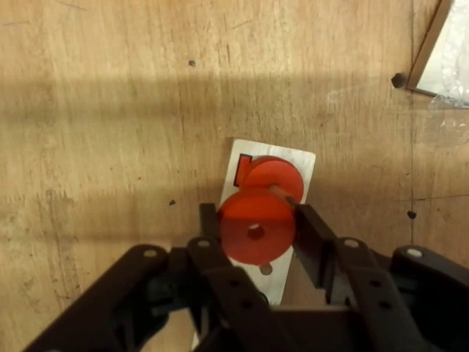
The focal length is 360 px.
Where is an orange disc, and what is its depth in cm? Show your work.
Position in the image: (256, 216)
Opposite edges: (253, 188), (261, 265)
Size in pixels = √((261 − 253)² + (265 − 188)²) = 77 px
Real size ≈ 3.6 cm
Depth = focal length × real size / size in pixels = 360 × 3.6 / 77 = 16.8 cm
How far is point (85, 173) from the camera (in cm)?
24.4
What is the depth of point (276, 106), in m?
0.234
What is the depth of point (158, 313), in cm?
11.8
